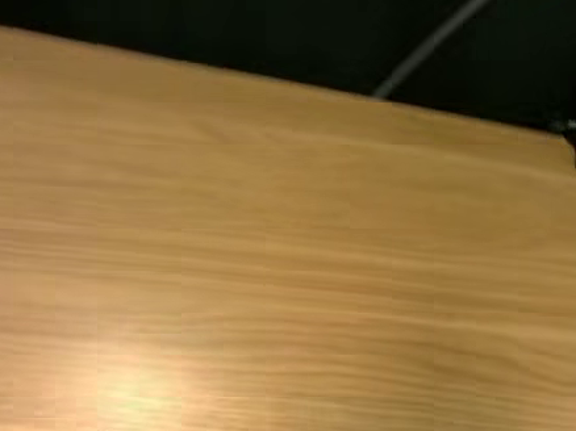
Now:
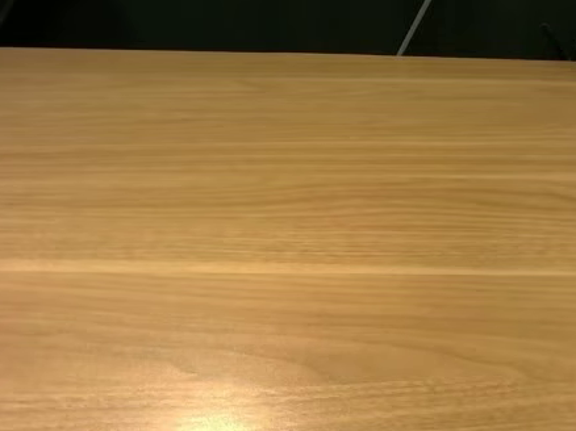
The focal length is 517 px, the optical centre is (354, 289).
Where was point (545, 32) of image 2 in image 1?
[540, 86]
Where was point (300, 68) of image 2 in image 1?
[263, 108]
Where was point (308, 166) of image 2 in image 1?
[253, 286]
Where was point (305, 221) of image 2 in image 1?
[241, 380]
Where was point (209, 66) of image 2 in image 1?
[157, 88]
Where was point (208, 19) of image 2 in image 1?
[161, 6]
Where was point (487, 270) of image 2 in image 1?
out of view
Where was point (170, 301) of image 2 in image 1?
out of view
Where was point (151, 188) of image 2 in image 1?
[72, 306]
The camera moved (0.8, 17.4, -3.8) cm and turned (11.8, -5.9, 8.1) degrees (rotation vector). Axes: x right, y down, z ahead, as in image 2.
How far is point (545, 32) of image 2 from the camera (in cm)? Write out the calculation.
Match in image 1: (540, 86)
Lens distortion: small
Corrected for the turn = (540, 86) rotated by (-11.8, 5.9, -8.1) degrees = (566, 169)
Shift in y = 169 − 32 = 137 px
Pixels from centre = 169 − 289 = -120 px
Depth = (focal length × move down − pixels from centre × move ahead) / shift = (517 × 17.4 − (-120) × (-3.8)) / 137 = (8995.8 − 456) / 137 = 8539.8 / 137 = 62.3 cm
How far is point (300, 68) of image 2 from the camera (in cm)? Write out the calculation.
Match in image 1: (263, 108)
Lens distortion: small
Corrected for the turn = (263, 108) rotated by (-11.8, 5.9, -8.1) degrees = (304, 232)
Shift in y = 232 − 68 = 164 px
Pixels from centre = 232 − 289 = -57 px
Depth = (focal length × move down − pixels from centre × move ahead) / shift = (517 × 17.4 − (-57) × (-3.8)) / 164 = (8995.8 − 216.6) / 164 = 8779.2 / 164 = 53.5 cm
